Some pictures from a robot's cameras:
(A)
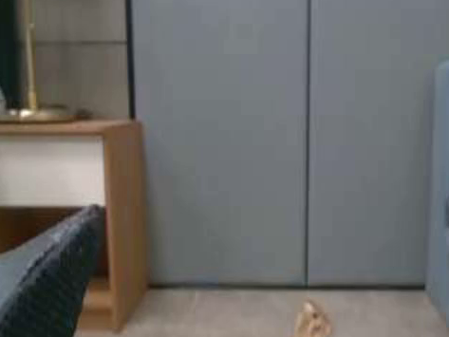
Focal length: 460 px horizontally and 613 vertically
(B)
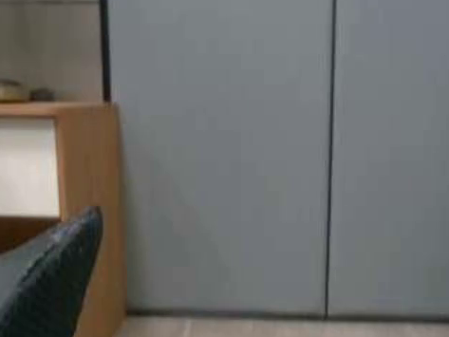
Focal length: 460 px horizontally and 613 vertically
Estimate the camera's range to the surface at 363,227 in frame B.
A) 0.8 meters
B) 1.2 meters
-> B)
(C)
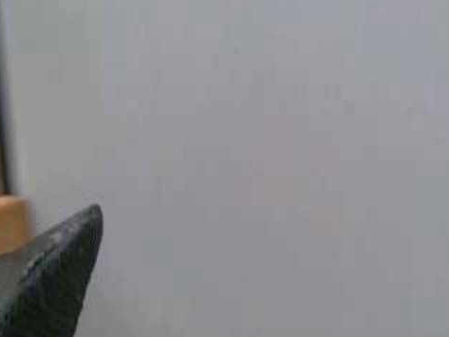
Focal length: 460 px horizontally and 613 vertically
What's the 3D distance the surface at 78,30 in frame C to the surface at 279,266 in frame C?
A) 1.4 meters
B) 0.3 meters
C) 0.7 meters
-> B)
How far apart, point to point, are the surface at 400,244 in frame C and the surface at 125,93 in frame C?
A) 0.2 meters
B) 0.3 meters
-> B)
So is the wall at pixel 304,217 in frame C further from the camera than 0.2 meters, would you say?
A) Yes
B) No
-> A)
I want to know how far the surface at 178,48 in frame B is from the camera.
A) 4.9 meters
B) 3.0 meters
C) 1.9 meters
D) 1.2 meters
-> D)
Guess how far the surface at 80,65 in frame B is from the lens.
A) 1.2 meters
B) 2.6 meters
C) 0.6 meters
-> A)
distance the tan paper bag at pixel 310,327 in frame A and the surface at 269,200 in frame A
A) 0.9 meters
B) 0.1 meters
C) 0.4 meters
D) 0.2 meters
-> C)
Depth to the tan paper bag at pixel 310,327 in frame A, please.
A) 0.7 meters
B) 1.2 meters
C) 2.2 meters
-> B)
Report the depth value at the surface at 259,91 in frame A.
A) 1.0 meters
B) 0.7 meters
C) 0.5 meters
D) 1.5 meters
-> D)
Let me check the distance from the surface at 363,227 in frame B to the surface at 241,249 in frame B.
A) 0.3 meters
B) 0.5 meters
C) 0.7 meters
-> A)
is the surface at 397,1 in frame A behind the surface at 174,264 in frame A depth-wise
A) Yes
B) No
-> B)
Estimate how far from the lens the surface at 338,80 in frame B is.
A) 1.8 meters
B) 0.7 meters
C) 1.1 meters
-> C)
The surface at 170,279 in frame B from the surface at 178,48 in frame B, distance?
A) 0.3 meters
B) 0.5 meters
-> B)
